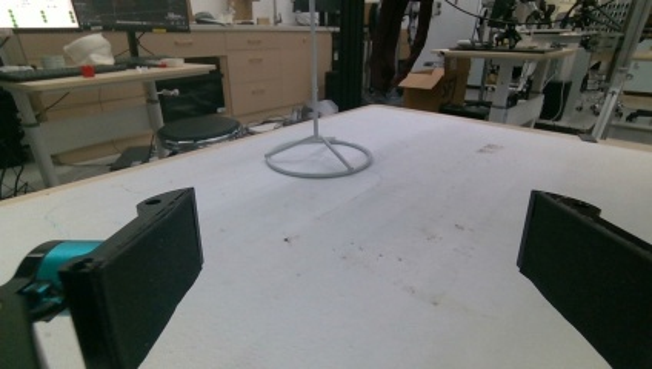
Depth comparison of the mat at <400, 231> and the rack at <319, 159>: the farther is the rack.
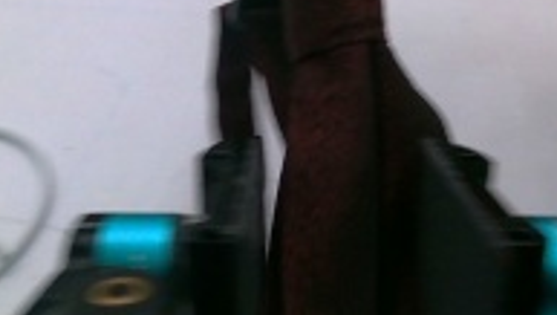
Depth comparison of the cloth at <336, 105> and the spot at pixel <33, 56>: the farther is the spot at pixel <33, 56>.
